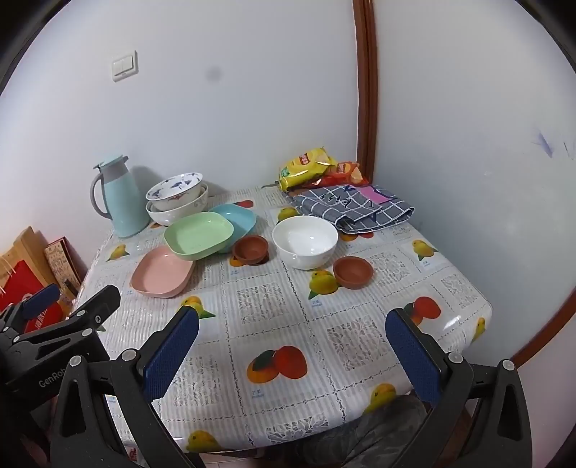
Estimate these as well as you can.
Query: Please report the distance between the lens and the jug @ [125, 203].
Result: About 49.1 centimetres.
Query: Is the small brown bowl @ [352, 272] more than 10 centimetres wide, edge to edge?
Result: Nope.
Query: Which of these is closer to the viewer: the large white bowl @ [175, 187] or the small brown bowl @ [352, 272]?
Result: Looks like the small brown bowl.
